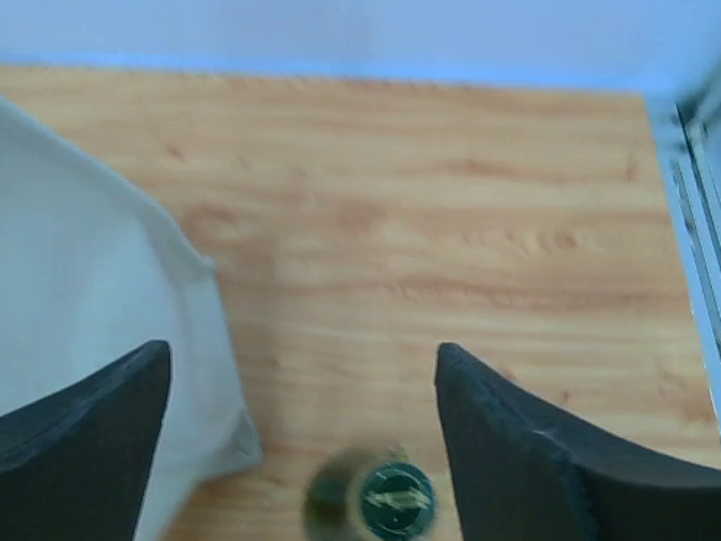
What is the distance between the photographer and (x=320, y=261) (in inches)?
16.54

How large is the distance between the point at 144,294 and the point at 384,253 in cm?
20.2

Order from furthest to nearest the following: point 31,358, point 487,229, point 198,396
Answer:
point 487,229 > point 198,396 > point 31,358

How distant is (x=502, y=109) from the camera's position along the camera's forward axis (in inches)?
19.41

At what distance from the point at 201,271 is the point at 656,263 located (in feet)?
1.10

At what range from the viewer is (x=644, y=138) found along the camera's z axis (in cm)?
48.9

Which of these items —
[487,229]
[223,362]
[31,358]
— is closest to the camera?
[31,358]

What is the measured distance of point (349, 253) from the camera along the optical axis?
425mm

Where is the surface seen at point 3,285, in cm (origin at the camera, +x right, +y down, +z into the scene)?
(-12.2, 0.5, 18.4)

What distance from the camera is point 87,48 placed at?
0.48 metres

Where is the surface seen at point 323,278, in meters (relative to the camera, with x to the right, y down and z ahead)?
(-0.028, 0.006, 0.414)

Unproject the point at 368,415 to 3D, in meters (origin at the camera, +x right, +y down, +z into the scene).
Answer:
(0.005, 0.096, 0.374)

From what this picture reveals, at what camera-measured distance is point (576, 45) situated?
1.568 ft

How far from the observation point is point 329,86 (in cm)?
49.3

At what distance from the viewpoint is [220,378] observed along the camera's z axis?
1.135 ft

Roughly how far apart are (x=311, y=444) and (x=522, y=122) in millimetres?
316

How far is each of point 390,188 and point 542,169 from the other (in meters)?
0.13

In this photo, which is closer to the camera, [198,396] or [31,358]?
[31,358]

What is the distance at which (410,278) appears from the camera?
1.374 feet

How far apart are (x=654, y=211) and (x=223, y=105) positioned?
0.36m

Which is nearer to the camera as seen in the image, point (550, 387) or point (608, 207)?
point (550, 387)

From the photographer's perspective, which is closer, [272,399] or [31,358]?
[31,358]

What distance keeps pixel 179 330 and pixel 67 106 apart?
293 millimetres
